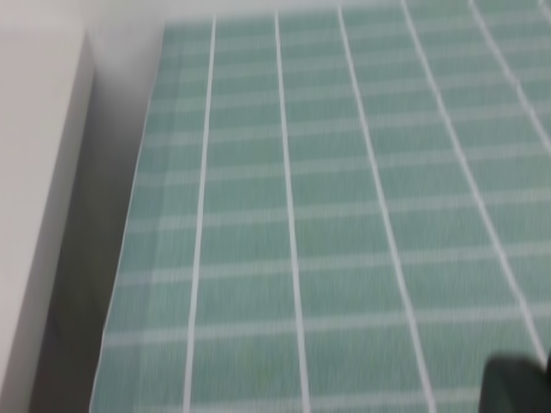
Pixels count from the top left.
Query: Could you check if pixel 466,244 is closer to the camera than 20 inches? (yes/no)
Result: Yes
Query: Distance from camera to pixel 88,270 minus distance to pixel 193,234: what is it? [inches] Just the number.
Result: 10.0
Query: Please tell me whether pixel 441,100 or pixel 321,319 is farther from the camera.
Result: pixel 441,100
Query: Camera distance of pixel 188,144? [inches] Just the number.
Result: 18.1
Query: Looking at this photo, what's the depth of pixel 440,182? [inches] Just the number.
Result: 16.0
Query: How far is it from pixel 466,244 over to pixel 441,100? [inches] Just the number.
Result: 5.5
